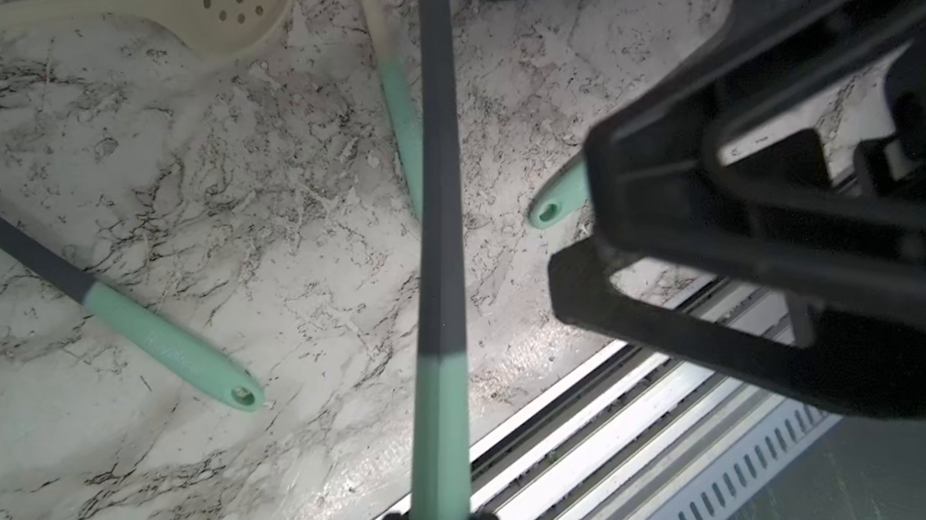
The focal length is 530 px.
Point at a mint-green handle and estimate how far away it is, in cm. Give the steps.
Position in the image: (175, 346)
Endpoints: (89, 291), (260, 405)
Apparent size = √((260 − 89)² + (405 − 291)²) = 206 px
Physical size ≈ 10.6 cm
Distance = focal length × physical size / apparent size = 530 × 10.6 / 206 = 27.3 cm
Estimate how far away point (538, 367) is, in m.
0.35
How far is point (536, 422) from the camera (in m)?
0.35
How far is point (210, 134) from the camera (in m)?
0.30
